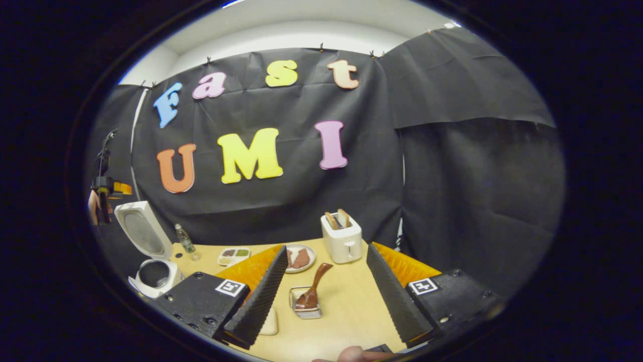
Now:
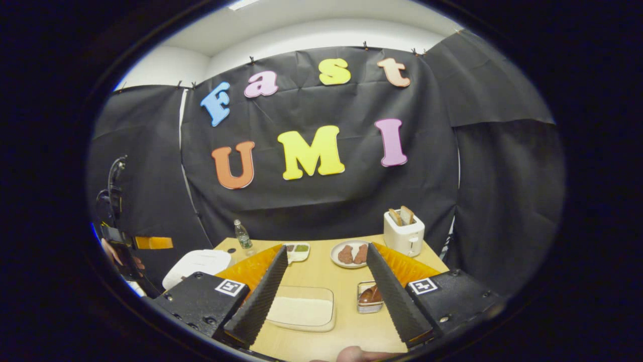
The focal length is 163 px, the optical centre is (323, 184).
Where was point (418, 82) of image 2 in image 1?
[367, 84]
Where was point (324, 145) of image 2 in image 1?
[262, 148]
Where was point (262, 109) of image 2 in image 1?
[206, 111]
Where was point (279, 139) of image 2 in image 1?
[219, 141]
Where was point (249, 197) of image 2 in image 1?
[191, 201]
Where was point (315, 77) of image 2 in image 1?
[262, 78]
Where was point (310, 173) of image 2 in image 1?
[248, 176]
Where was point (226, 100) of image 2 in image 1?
[175, 101]
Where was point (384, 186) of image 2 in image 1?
[324, 189]
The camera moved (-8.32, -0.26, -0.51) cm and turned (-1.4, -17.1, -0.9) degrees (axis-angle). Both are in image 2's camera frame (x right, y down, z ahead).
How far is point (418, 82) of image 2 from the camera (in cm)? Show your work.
Match in image 1: (367, 84)
Lens distortion: too large to triangulate
Depth by eye ≈ 76.1 cm
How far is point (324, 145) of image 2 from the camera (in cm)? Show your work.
Match in image 1: (262, 148)
Lens distortion: too large to triangulate
Depth by eye ≈ 90.4 cm
